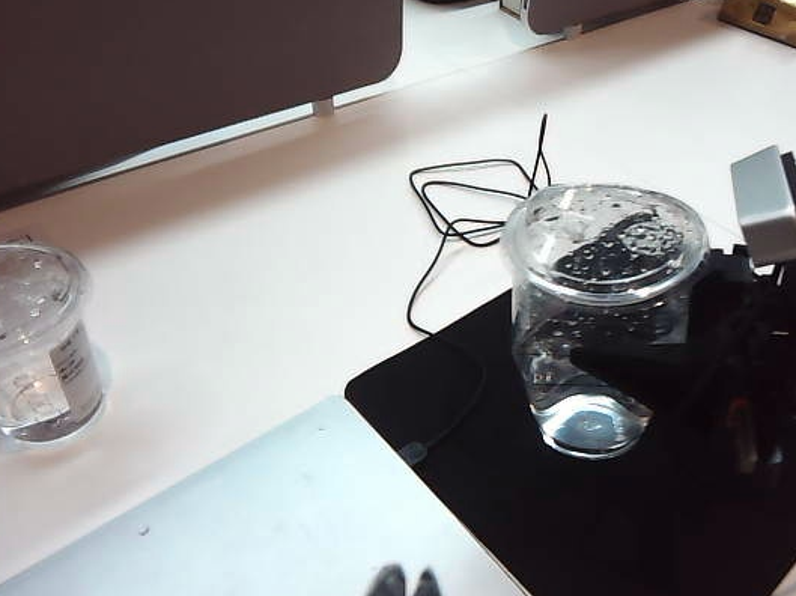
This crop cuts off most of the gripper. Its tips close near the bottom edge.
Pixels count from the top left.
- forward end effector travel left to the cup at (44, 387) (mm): 264
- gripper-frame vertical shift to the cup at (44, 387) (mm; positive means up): -148
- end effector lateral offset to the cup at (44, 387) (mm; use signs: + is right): -244
